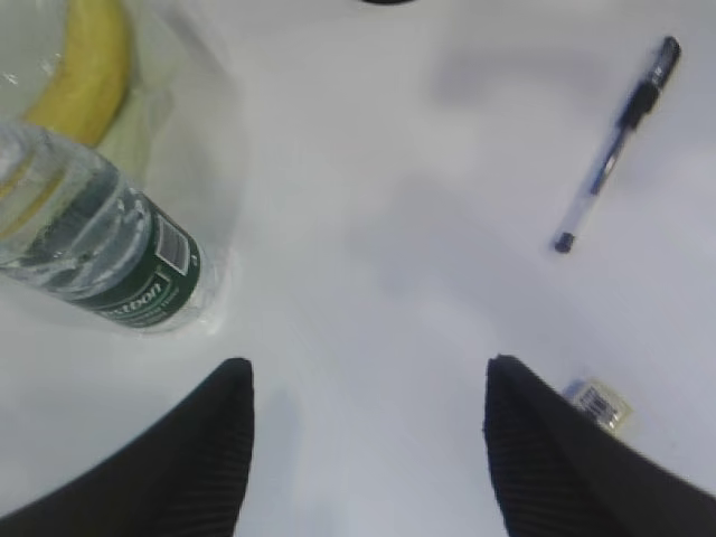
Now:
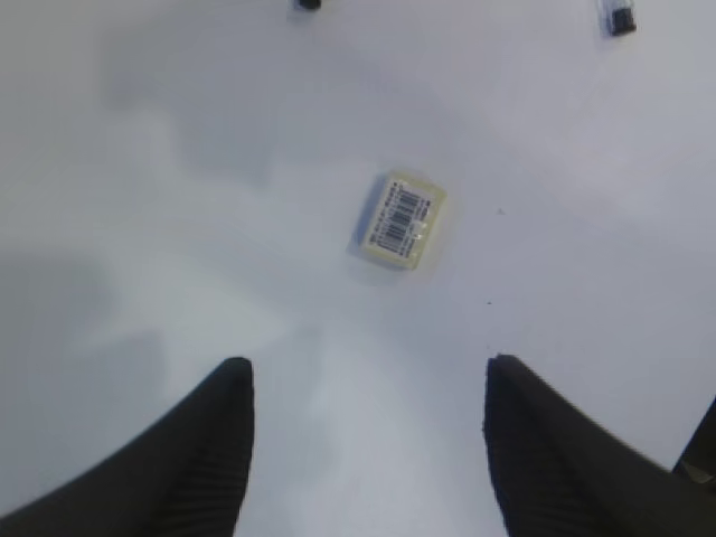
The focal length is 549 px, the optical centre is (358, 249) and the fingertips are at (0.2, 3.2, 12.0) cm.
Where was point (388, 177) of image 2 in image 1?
[587, 382]
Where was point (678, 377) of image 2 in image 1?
out of view
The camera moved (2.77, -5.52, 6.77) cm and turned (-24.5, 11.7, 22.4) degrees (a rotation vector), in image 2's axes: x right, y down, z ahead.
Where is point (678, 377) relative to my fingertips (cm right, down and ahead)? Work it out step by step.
In image 1: out of view, so can't triangulate
Estimated depth ≈ 21.9 cm
Right of the camera ≈ 12.6 cm
Down from the camera ≈ 5.0 cm
From the fingertips = (right, down, depth) - fingertips = (12.6, 5.0, 21.9) - (0.2, 3.2, 12.0) = (12.4, 1.8, 9.9) cm
Between the fingers? no
